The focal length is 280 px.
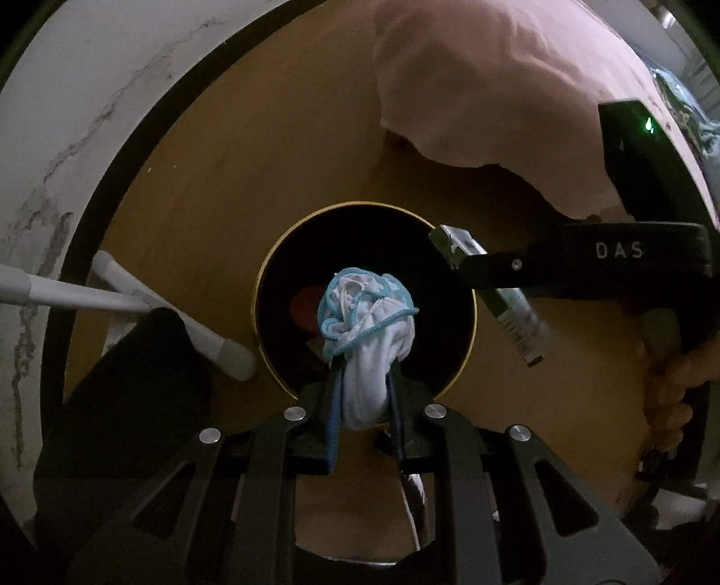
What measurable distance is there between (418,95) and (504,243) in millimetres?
422

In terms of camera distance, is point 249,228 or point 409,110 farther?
point 249,228

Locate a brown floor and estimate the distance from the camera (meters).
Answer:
(234, 149), 0.595 meters

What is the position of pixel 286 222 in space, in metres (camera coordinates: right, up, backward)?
(-0.160, 0.165, -0.585)

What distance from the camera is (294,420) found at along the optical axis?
7.4 cm

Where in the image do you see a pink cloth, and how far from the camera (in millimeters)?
(495,81), 223 millimeters

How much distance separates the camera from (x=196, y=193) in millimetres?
576

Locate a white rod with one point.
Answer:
(81,295)

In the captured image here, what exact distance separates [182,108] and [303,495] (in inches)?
44.67

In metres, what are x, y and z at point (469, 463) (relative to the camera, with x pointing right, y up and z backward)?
(0.027, -0.041, -0.056)

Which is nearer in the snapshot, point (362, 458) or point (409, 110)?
point (409, 110)

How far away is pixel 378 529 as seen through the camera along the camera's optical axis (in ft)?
1.718

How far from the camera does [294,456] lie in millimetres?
65

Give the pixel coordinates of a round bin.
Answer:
(275, 252)

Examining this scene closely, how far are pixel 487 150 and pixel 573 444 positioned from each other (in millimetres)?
852

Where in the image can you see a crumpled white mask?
(367, 324)

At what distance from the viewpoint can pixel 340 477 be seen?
54.5 centimetres

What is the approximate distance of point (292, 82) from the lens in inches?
24.82

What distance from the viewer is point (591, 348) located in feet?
1.978

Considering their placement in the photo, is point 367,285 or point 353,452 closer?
point 367,285

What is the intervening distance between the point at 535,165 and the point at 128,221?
93.4cm

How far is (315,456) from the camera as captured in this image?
6.5cm
